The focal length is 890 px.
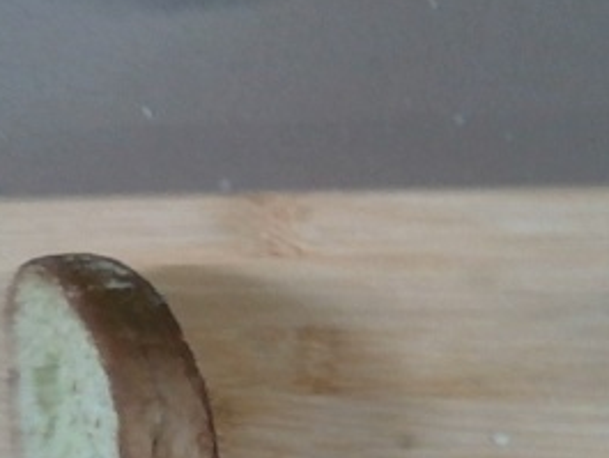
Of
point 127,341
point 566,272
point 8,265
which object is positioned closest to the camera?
point 127,341

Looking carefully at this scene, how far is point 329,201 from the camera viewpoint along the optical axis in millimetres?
237

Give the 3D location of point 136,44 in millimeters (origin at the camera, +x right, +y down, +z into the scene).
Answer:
(-48, -52, 255)

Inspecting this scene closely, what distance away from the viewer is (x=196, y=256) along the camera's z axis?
0.24 meters

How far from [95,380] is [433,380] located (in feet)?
0.34

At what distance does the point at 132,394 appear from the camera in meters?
0.16

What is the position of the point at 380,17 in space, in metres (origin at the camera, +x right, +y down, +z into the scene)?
(0.019, -0.055, 0.244)

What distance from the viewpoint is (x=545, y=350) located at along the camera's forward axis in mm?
234

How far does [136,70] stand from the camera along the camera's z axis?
25.6 centimetres

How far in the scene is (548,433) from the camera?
0.24 metres

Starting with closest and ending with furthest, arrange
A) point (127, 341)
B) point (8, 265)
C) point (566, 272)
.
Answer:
point (127, 341)
point (566, 272)
point (8, 265)

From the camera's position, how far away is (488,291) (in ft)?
0.77

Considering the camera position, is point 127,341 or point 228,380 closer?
point 127,341

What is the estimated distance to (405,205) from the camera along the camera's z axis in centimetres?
23.5

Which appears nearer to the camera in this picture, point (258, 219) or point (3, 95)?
point (258, 219)

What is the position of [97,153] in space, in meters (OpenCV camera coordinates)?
(-0.061, -0.022, 0.260)

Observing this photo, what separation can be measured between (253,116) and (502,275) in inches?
3.14

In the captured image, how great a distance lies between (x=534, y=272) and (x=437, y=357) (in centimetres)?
3.3

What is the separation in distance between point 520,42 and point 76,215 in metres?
0.13

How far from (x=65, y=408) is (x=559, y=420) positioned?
13.0 cm

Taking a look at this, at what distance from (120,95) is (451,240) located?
10.2 cm

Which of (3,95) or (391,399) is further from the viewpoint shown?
(3,95)

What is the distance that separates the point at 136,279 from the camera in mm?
183
